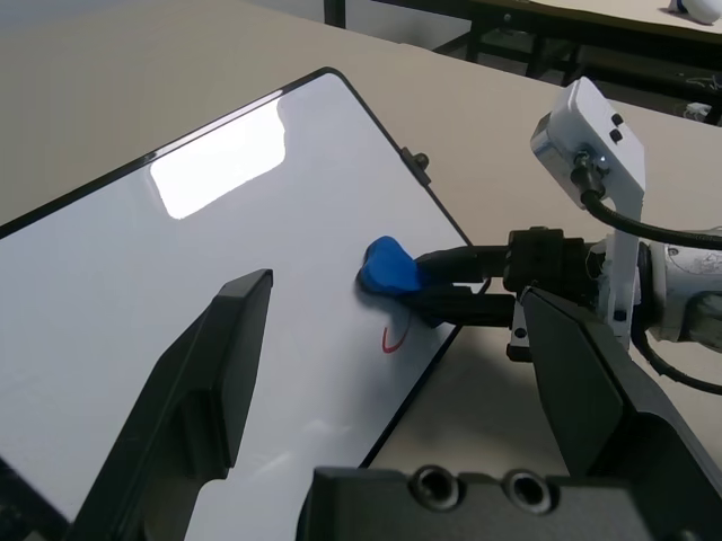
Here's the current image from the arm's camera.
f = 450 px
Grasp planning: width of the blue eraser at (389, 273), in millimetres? 41
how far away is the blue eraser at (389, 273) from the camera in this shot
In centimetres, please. 30.9
